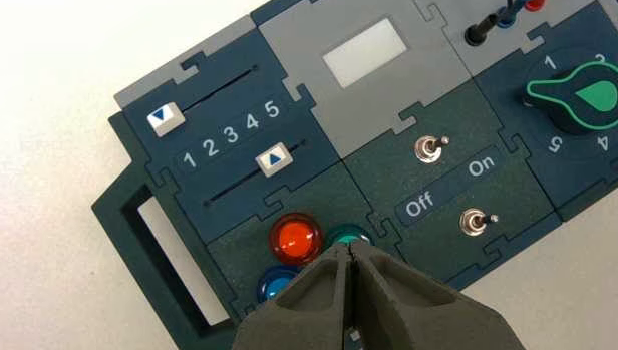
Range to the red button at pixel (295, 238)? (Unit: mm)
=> 261 mm
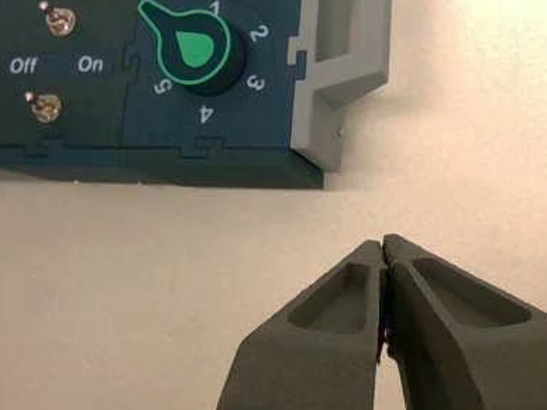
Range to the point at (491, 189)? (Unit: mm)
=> 352 mm
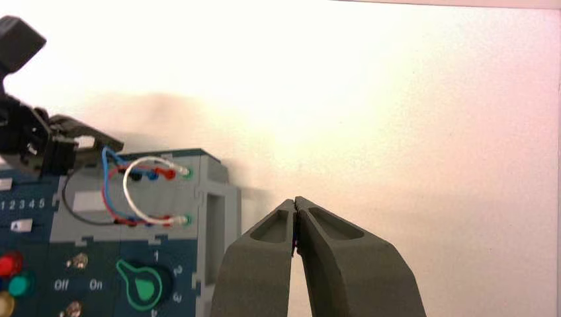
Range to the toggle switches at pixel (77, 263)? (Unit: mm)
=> 336 mm
